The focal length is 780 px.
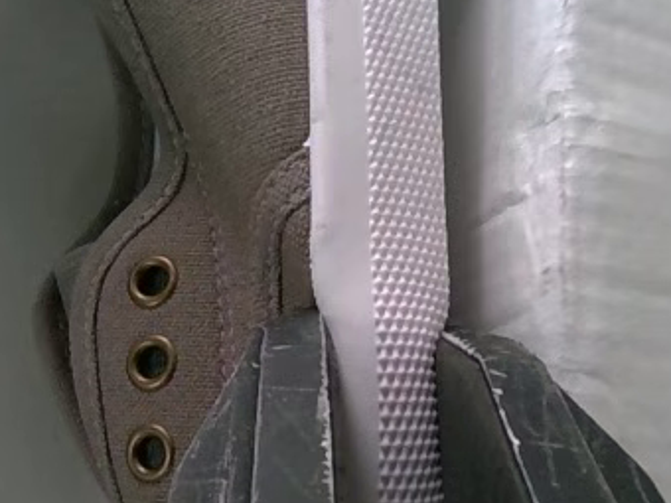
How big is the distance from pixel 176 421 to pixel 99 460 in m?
0.013

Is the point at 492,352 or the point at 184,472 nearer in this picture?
the point at 184,472

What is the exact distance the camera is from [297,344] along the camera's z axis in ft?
0.288

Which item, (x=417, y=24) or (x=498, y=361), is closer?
(x=498, y=361)

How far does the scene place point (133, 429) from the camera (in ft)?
0.361

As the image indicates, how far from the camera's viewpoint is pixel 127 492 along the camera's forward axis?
110 mm

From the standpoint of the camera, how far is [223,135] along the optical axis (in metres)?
0.116

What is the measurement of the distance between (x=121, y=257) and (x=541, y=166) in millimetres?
62

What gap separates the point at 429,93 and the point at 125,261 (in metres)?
0.050

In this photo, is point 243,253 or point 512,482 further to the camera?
point 243,253

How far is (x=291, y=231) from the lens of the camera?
0.350 ft

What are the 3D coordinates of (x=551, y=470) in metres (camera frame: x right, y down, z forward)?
(0.019, 0.020, 0.068)

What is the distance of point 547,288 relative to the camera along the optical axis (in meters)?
0.103

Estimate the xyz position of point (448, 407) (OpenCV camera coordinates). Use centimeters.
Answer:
(1.3, 1.8, 9.0)

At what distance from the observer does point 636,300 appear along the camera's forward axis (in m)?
0.106

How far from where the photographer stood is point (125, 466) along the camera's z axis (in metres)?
0.110

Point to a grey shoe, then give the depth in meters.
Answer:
(206, 212), 0.118 meters

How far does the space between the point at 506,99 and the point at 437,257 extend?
28 millimetres
